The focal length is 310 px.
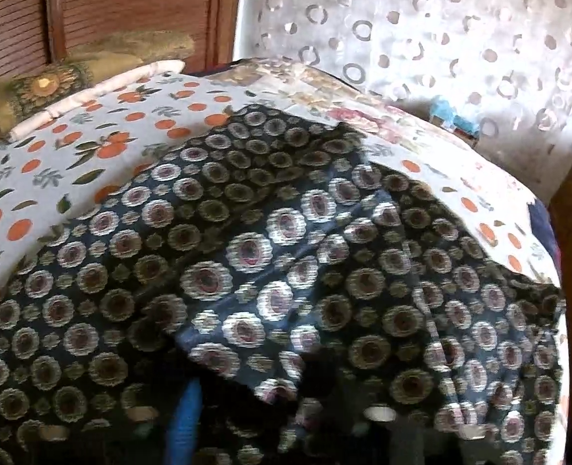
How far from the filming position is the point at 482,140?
1.660m

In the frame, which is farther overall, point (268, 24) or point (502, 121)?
point (268, 24)

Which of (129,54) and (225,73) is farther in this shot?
(225,73)

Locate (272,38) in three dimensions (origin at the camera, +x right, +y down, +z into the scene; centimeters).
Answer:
(-6.3, -137.4, 187.3)

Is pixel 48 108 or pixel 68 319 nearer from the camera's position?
pixel 68 319

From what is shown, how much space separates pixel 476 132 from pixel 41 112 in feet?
6.448

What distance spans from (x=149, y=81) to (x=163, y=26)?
67.1 cm

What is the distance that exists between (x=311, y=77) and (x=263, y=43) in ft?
3.140

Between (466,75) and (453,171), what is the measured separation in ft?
3.298

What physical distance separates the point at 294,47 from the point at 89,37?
1.567 metres

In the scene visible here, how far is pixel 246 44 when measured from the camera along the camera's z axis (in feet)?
6.481

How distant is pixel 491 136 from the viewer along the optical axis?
1.612 meters

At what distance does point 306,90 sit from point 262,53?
1083 mm

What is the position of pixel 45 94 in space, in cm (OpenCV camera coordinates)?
(-29.1, -19.0, 27.3)

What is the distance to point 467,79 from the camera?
4.897 ft

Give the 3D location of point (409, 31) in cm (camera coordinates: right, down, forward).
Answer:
(76.0, -123.8, 148.1)

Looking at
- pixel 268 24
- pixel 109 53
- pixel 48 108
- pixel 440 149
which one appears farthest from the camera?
pixel 268 24

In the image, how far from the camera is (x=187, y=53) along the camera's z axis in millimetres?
433

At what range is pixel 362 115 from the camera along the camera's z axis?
1.147 m

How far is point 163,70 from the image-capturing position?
0.409 metres

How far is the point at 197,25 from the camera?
0.957 metres

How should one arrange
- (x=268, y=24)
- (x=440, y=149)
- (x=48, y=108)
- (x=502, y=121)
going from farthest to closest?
1. (x=268, y=24)
2. (x=502, y=121)
3. (x=440, y=149)
4. (x=48, y=108)

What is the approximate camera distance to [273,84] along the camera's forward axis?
1.158m
